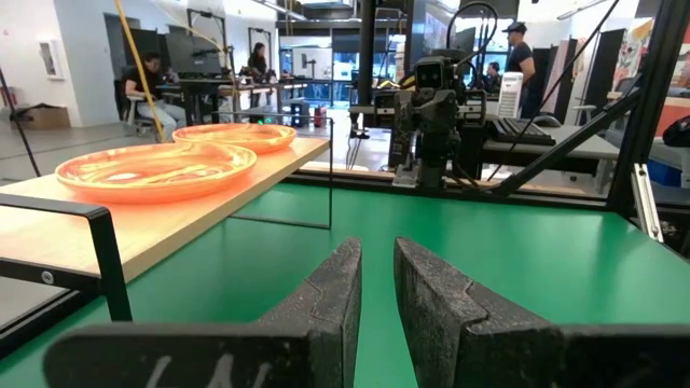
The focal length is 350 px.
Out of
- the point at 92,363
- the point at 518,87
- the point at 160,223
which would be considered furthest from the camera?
the point at 518,87

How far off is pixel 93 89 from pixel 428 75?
586.3 cm

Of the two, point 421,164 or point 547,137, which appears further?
point 547,137

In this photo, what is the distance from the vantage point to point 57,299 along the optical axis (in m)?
0.37

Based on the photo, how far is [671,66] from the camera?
589 mm

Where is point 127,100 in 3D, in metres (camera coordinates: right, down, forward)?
(-2.474, -1.087, 3.885)

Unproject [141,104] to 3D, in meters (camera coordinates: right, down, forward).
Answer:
(-2.257, -1.024, 3.788)

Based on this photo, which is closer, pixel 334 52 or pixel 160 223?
pixel 160 223

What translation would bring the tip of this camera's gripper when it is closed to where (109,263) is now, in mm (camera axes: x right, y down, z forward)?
(-131, 14, 65)

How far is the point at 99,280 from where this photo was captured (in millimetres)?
177

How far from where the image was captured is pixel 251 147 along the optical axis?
1.378ft

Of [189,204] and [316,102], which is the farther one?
[316,102]

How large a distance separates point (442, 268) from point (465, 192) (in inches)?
26.91

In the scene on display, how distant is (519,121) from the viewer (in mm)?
1214

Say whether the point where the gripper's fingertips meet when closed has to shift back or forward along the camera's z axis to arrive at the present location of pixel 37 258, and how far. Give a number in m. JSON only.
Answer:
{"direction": "forward", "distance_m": 0.079}

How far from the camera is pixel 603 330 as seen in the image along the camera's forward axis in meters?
0.04

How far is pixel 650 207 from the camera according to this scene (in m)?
0.61

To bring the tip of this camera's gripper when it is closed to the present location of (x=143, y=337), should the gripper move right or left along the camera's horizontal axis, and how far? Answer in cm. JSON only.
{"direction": "left", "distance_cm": 3.1}

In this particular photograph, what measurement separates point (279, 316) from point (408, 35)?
109.4 centimetres

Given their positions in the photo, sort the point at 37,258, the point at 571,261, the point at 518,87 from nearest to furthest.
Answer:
the point at 37,258, the point at 571,261, the point at 518,87

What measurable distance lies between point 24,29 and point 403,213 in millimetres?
6197

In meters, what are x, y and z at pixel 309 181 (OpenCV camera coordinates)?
(-0.086, -0.036, 0.794)

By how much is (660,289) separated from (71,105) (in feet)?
20.33

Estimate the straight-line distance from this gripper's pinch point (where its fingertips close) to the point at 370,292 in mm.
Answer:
316

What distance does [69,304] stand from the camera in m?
0.37

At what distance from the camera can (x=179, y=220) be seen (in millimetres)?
237

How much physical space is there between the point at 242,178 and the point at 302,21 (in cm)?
492.8
